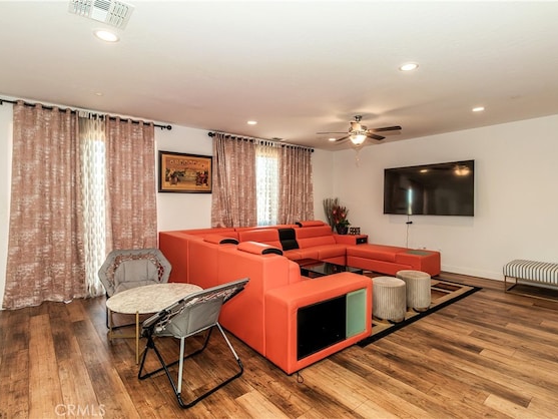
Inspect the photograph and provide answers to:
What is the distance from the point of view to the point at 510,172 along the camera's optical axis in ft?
16.4

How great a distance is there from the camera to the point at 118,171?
14.7 feet

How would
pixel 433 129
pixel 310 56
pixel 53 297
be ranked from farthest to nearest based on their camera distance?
pixel 433 129, pixel 53 297, pixel 310 56

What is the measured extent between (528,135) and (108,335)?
254 inches

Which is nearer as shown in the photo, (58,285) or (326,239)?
(58,285)

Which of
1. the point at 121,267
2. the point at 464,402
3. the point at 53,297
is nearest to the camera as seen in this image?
the point at 464,402

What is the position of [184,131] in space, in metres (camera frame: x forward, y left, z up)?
(5.24, 1.64, 1.35)

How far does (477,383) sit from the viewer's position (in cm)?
227

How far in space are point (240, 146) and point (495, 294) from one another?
4.88 meters

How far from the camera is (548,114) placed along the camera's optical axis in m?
4.49

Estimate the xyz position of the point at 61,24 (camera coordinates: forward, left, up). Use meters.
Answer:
(2.19, 1.57, 1.34)

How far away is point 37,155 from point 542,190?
288 inches

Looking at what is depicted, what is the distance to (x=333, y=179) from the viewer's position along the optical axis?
25.6 ft

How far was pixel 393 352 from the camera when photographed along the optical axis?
2744 millimetres

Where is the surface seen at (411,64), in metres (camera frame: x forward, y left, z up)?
(2.77, -1.23, 1.35)

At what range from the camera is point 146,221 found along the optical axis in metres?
4.77

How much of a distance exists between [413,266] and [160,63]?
4495 millimetres

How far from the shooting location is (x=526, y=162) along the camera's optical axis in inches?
189

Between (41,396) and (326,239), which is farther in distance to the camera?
(326,239)

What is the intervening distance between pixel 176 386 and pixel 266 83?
2.93 meters

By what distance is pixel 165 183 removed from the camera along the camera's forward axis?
5.00 m

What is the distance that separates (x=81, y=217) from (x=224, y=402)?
346 centimetres

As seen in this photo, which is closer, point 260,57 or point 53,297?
point 260,57
